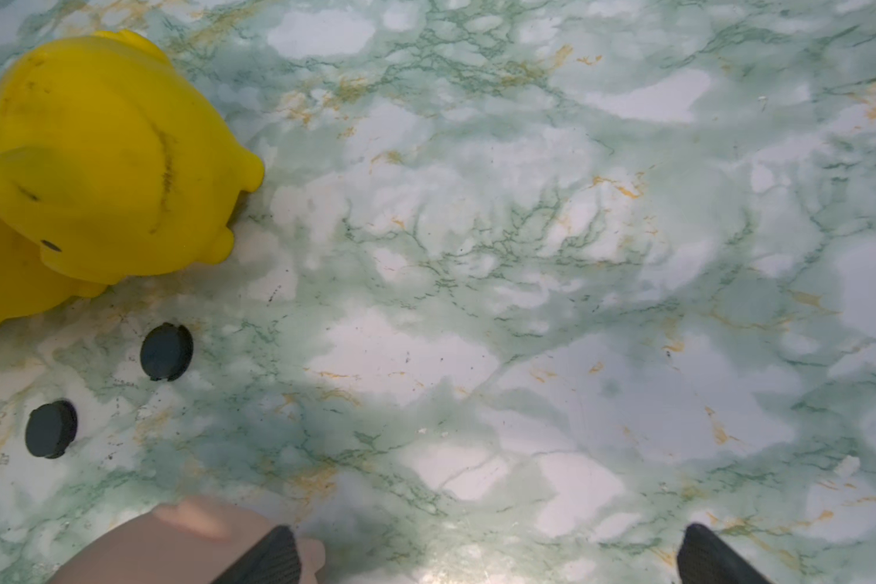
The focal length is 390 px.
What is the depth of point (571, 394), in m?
0.201
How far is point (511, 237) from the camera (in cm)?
22.2
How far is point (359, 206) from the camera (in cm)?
24.6
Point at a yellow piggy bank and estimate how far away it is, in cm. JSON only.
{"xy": [114, 168], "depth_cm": 18.6}
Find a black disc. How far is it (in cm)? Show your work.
Position in the image: (169, 344)
Edge pixels: (166, 323), (166, 380)
Apparent size = 380 - 323 = 57 px
Actual size ≈ 3.4 cm
Distance = focal length × actual size / apparent size = 390 × 3.4 / 57 = 23.3 cm
